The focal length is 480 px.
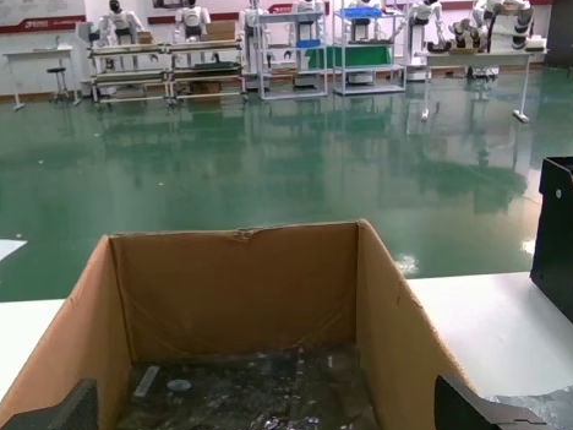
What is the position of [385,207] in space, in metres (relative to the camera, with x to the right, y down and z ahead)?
(0.596, -0.048, 2.989)

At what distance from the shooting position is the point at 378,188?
329.3 centimetres

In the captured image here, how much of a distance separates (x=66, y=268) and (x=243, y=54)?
422.1cm

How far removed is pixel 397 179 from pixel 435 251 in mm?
1059

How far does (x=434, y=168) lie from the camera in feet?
11.935

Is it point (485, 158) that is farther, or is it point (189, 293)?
point (485, 158)

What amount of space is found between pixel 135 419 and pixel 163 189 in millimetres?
3094

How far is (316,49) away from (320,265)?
18.627 feet

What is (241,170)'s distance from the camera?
12.173ft

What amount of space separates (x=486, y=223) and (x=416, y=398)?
103.77 inches

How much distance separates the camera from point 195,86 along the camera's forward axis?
6.105 m

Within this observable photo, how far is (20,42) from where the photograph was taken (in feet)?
19.226

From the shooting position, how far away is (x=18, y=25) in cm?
577.3

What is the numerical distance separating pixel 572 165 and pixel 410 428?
1.322ft

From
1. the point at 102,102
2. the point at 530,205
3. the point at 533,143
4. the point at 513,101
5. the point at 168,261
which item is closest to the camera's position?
the point at 168,261

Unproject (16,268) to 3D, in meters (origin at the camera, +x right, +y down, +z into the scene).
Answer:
(-1.422, 0.286, 2.439)

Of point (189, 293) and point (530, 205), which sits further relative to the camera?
point (530, 205)

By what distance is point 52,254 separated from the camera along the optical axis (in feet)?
8.484

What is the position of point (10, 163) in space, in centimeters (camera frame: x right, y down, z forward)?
(-244.5, -45.3, 405.1)

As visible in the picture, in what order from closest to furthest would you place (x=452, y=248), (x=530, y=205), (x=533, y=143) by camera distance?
1. (x=452, y=248)
2. (x=530, y=205)
3. (x=533, y=143)

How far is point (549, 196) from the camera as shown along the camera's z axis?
23.18 inches

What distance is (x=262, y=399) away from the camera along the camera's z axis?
1.464 ft

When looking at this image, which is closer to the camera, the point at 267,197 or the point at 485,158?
the point at 267,197
